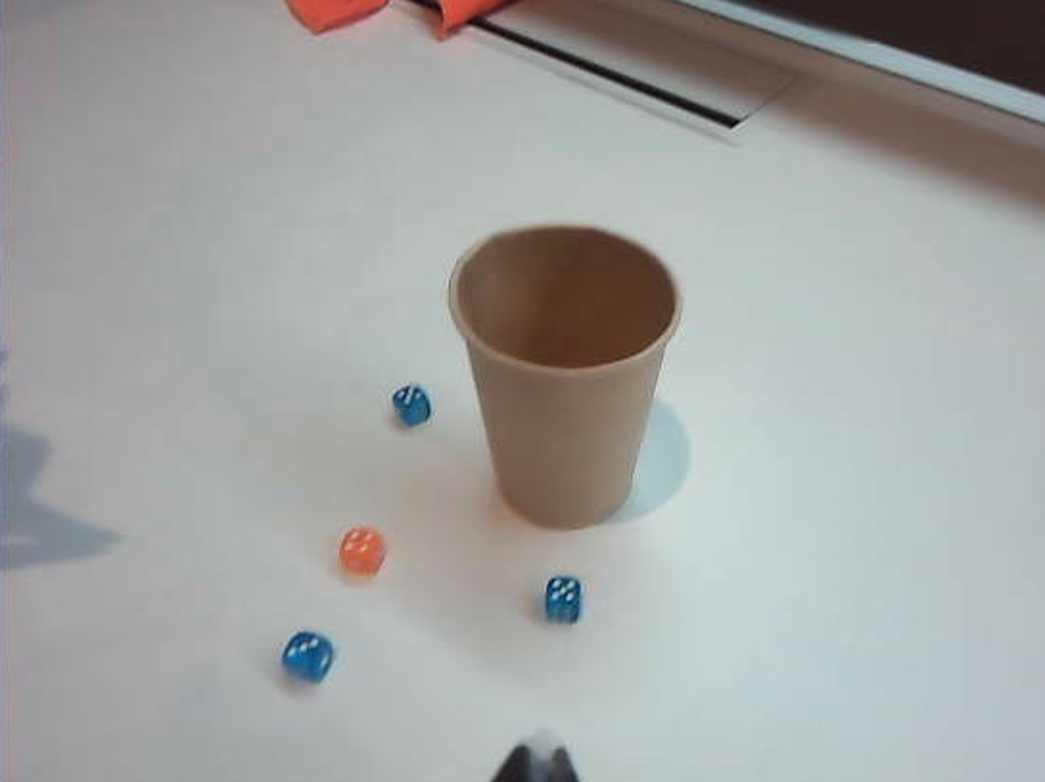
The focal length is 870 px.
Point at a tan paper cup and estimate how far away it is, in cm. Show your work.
Location: (564, 311)
Edges: (544, 227), (620, 504)
Span in the image = √((620 − 544)² + (504 − 227)²) = 287 px
True span ≈ 10.4 cm
Distance = focal length × true span / span in the image = 870 × 10.4 / 287 = 31.5 cm
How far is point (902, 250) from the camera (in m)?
0.457
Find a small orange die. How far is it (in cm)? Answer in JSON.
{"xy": [365, 545], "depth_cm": 30.1}
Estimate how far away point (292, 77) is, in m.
0.554
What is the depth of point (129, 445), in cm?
34.2
